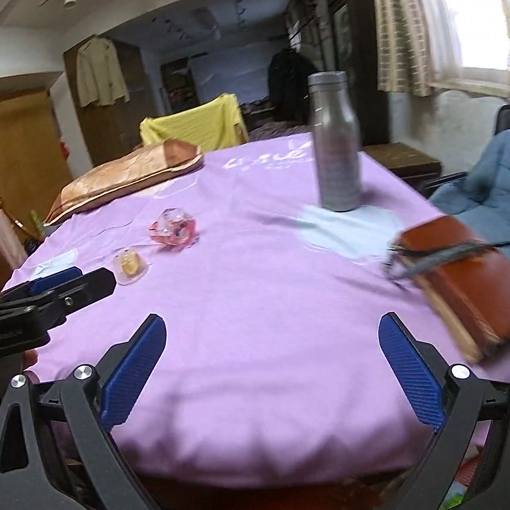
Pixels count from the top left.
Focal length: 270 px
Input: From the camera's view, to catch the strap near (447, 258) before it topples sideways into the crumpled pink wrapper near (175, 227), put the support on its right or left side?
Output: left
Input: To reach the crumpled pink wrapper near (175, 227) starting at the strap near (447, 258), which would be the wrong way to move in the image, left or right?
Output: right
